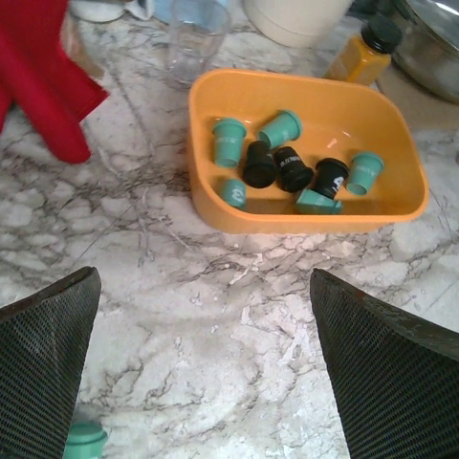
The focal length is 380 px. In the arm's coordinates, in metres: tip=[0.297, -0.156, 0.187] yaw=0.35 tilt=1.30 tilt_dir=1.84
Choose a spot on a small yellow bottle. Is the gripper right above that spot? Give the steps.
Small yellow bottle: at (359, 64)
Going straight down, the gripper lands at: (140, 338)
Gap right in the picture ≈ 0.211 m
Gap up in the picture ≈ 0.289 m
Picture right, in the arm's axes = (cos(yaw), sin(yaw)) = (cos(0.35), sin(0.35)) = (0.939, 0.343)
Picture up, in the arm's axes = (-sin(yaw), cos(yaw)) = (-0.343, 0.939)
Move = gap right × picture right + gap up × picture up = 0.211 × (0.939, 0.343) + 0.289 × (-0.343, 0.939) = (0.099, 0.344) m
New position = tip + move = (0.297, -0.156) + (0.099, 0.344) = (0.396, 0.188) m
Length of the move = √(0.099² + 0.344²) = 0.358 m
Lined up (within 0.02 m)? 0.358 ≥ 0.02, so no
